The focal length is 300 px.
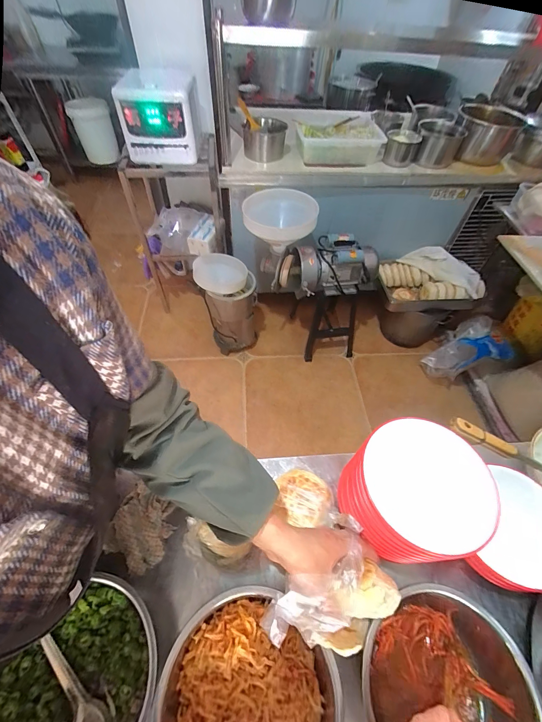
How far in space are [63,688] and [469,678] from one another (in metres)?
0.53

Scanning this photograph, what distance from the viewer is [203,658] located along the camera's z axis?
0.38 meters

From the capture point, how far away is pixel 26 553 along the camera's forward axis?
217 millimetres

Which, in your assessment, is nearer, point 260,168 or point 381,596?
point 381,596

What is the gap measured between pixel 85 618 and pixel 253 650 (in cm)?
22.4

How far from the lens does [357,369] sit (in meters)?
1.78

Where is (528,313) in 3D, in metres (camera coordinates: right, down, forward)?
(1.298, -0.239, 1.512)

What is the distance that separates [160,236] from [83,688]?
63.56 inches

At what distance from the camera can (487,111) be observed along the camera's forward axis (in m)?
1.39

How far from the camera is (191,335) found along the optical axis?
1.85 metres

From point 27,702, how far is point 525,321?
210.0cm

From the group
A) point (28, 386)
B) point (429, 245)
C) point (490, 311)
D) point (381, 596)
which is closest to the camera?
point (28, 386)

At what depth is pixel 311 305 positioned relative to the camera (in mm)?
1815

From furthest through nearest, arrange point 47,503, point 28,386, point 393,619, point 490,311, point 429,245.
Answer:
1. point 490,311
2. point 429,245
3. point 393,619
4. point 47,503
5. point 28,386

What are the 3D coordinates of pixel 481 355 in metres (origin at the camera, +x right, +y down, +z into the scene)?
(0.989, -0.024, 1.409)

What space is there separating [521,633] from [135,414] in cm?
63.5

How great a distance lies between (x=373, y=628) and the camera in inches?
15.30

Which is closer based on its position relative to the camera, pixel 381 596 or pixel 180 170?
pixel 381 596

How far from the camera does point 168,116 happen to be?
3.627ft

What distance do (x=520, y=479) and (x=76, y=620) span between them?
0.67 meters

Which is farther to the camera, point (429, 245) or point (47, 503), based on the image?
point (429, 245)

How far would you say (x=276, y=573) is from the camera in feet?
1.55

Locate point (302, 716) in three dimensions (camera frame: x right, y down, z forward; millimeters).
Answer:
(39, 429, 363)
